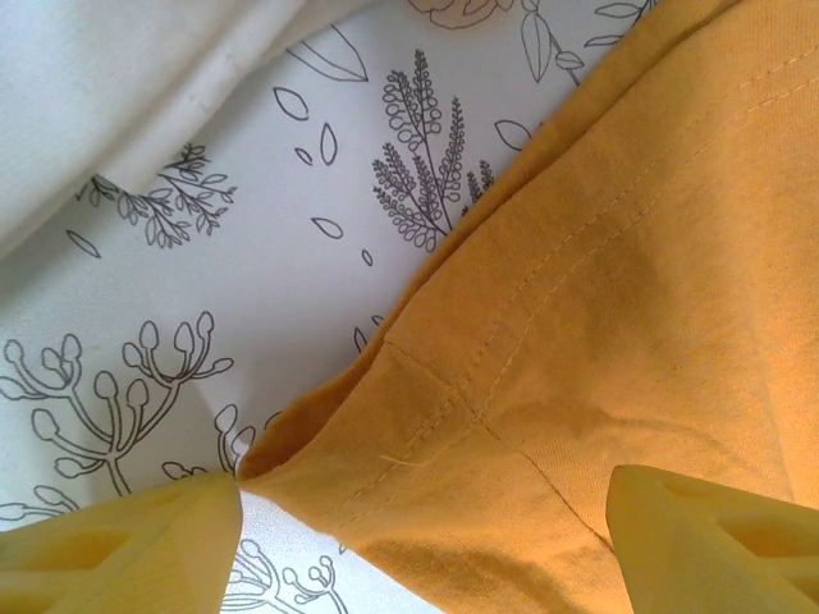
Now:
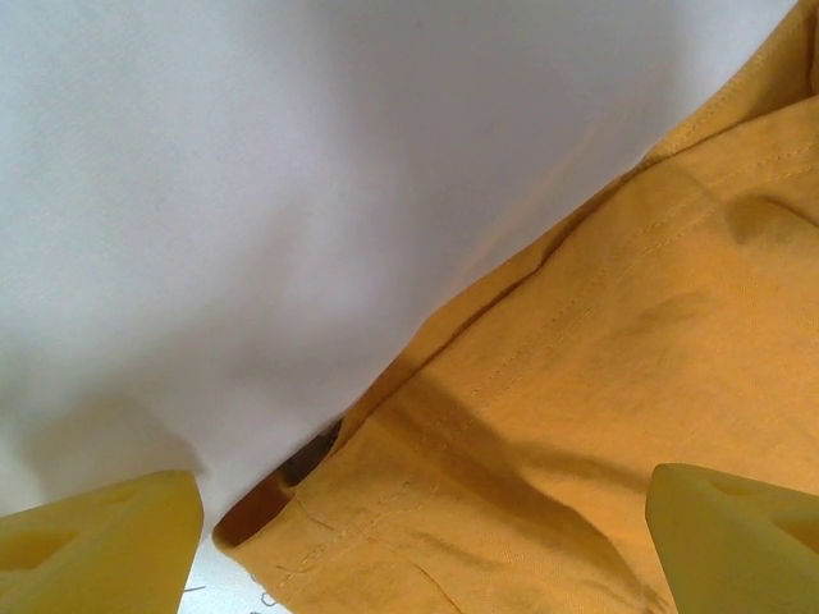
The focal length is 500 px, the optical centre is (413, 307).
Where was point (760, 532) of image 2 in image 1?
on the gripper
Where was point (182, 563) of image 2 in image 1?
on the gripper
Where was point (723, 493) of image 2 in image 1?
on the gripper
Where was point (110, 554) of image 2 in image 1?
on the gripper
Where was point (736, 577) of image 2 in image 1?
on the gripper
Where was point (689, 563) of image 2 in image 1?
on the gripper
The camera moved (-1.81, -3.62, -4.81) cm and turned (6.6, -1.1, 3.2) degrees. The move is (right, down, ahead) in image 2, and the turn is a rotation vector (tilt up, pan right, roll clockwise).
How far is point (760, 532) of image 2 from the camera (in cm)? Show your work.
In image 1: it moves with the camera, so can't triangulate
Depth by eye ≈ 6.6 cm
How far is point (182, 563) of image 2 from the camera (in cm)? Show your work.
In image 1: it moves with the camera, so can't triangulate
Depth by eye ≈ 8.9 cm
